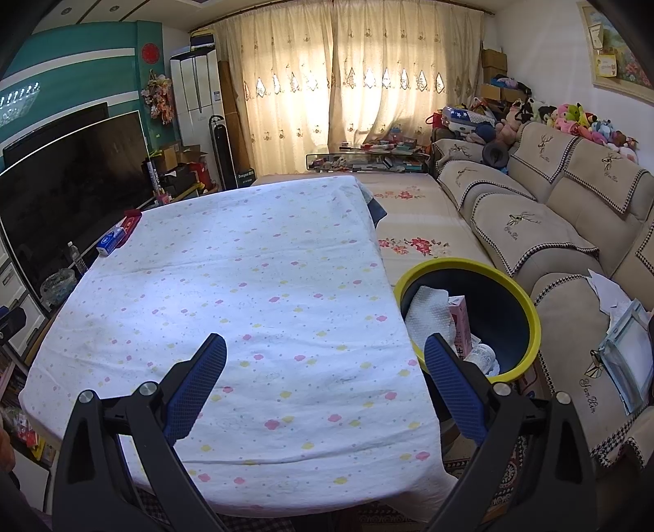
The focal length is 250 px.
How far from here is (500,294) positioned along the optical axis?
0.347m

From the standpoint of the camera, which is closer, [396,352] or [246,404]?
[246,404]

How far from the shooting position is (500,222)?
98.4cm

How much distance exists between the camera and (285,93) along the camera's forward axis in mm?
2346

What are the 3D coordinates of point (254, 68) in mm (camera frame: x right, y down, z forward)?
(-806, -2293, 2138)

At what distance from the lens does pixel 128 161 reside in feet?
4.787

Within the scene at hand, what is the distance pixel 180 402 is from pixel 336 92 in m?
3.025

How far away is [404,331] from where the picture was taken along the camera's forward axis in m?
0.239

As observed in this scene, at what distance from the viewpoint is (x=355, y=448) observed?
152 mm

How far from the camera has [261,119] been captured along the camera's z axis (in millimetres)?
2541

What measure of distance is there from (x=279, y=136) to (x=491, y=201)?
2.440 meters

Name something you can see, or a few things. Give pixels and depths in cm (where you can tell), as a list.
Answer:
- beige sofa (552, 229)
- pink carton (460, 319): 35.1 cm
- crumpled white paper towel (429, 315): 36.5 cm
- small white bottle (484, 356): 32.1 cm
- yellow-rimmed dark bin (527, 311): 28.6 cm

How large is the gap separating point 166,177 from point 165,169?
0.260 ft

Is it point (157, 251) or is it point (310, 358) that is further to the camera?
point (157, 251)

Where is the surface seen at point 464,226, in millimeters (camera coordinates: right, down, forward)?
(892, -261, 1419)

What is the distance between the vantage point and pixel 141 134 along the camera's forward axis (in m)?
1.511

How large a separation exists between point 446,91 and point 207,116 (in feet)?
8.644

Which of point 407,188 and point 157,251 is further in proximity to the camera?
point 407,188
